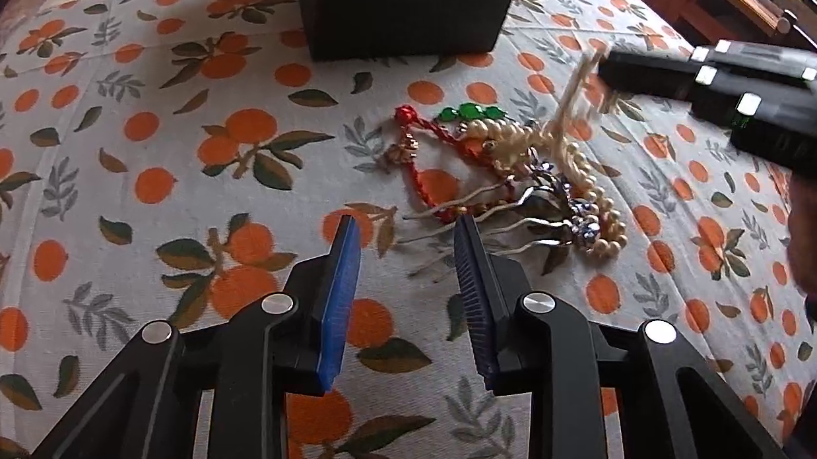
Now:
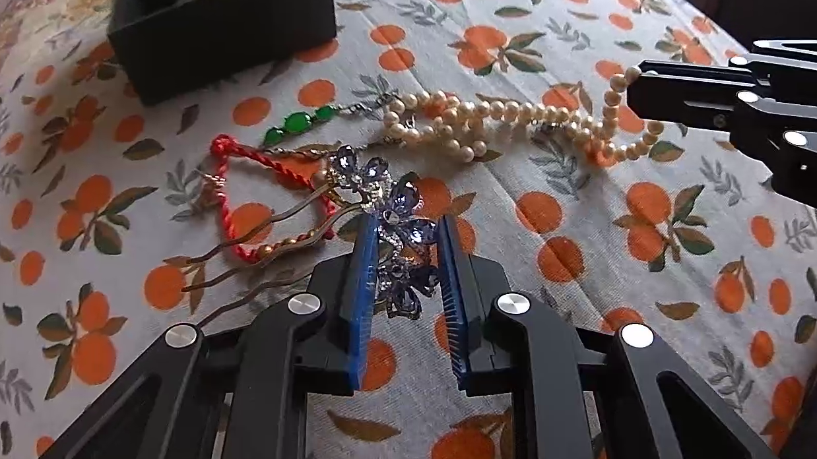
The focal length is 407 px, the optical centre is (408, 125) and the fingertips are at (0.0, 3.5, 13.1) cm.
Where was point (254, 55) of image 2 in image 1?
[427, 44]
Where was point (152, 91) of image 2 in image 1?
[328, 48]
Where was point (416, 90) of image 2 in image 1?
[559, 112]
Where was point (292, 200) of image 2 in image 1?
[473, 174]
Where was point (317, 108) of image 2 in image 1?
[486, 106]
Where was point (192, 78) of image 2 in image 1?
[365, 47]
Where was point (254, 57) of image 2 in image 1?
[426, 46]
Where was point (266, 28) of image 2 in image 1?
[449, 25]
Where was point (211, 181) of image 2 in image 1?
[406, 142]
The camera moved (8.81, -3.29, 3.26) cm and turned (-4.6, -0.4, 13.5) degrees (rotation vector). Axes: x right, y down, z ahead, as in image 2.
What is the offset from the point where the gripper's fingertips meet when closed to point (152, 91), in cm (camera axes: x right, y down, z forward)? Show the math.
Same point in image 1: (328, 48)
Lens distortion: too large to triangulate
Estimated depth: about 19.9 cm
Right of the camera: about -14.6 cm
Down from the camera: about -1.9 cm
From the fingertips = (right, down, depth) - fingertips = (-14.6, -1.9, 19.9) - (0.0, 3.5, 13.1) = (-14.6, -5.4, 6.8) cm
Between the fingers? no
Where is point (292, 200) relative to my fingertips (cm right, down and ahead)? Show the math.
Same point in image 1: (473, 174)
Lens distortion: small
Without the rotation = (473, 174) rotated by (4.6, 0.4, -13.5) degrees = (481, 125)
Shift in x = 481 - 292 = 189 px
Pixels from centre = 481 - 408 = 73 px
Depth = (focal length * move right - pixels from centre * move ahead) / shift = (407 * 8.81 - 73 * 3.26) / 189 = (3585.67 - 237.98) / 189 = 3347.69 / 189 = 17.7 cm
Right of the camera: about -5.3 cm
Down from the camera: about 3.4 cm
From the fingertips = (right, down, depth) - fingertips = (-5.3, 3.4, 17.7) - (0.0, 3.5, 13.1) = (-5.3, -0.1, 4.6) cm
Between the fingers? no
